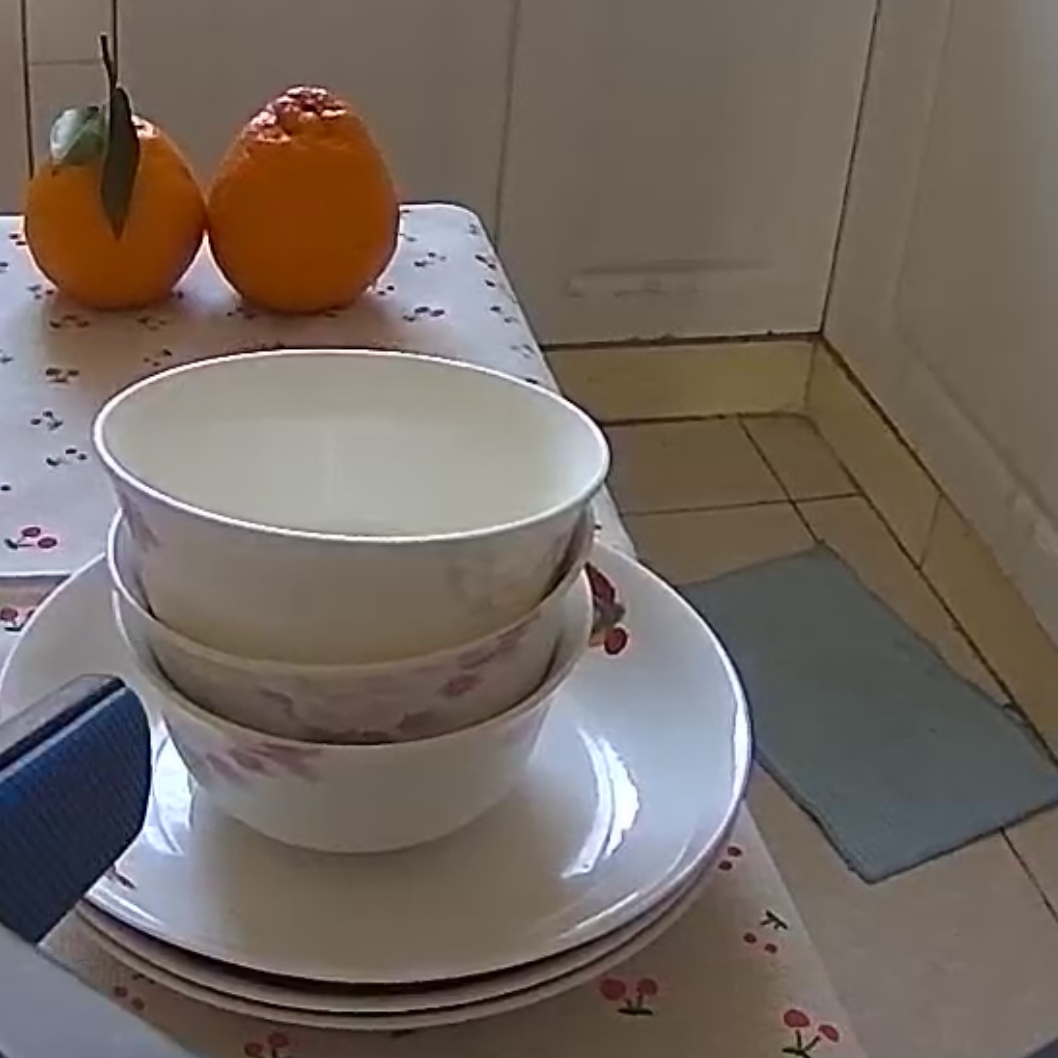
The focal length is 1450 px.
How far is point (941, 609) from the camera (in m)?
1.349
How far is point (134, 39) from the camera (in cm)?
124.3
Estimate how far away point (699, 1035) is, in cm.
30.4
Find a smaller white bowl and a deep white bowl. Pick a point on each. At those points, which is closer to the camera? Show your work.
Smaller white bowl: at (338, 798), depth ≈ 28.3 cm
Deep white bowl: at (477, 468), depth ≈ 32.7 cm
Comparison: 28.3 < 32.7
Closer to the camera: smaller white bowl
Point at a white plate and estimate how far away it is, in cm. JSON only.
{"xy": [640, 773], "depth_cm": 33.6}
